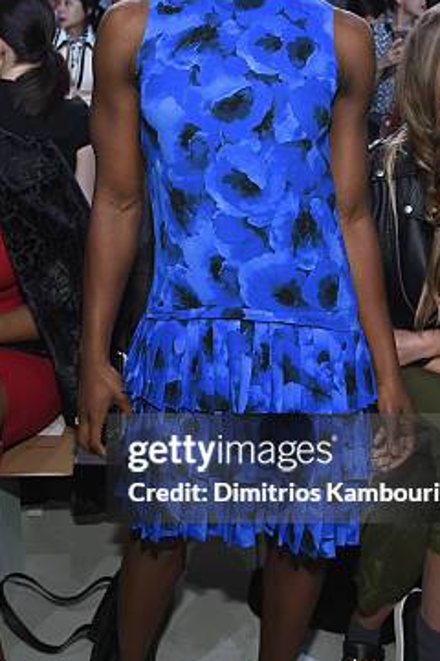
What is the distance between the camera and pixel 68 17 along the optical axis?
413cm

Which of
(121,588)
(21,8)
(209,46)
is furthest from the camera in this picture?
(21,8)

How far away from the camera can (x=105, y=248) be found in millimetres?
1429

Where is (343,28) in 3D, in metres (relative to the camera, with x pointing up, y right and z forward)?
(0.44, 0.18, 1.30)

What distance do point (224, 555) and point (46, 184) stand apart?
3.51 ft

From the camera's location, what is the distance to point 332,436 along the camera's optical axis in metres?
1.44

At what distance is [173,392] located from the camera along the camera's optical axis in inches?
55.1

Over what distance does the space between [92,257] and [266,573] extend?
62cm

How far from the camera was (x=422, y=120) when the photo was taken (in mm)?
1778

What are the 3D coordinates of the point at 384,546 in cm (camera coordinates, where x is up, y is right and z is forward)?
(-41, 31, 175)

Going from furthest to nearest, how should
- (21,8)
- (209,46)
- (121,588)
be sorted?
(21,8) > (121,588) > (209,46)

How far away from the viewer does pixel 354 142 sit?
139cm

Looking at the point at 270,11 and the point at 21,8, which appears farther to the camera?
the point at 21,8

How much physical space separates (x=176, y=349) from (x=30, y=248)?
0.53 metres

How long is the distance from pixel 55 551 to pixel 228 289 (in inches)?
48.0

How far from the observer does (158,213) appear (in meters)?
1.37

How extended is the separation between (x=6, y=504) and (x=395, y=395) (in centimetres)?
99

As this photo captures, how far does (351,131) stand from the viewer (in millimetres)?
1376

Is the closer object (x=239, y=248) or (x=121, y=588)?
(x=239, y=248)

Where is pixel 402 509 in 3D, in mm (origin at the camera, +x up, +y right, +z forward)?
(-337, 344, 1747)

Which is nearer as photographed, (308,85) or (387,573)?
(308,85)

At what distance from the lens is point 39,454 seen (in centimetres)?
184

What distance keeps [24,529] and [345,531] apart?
1188mm
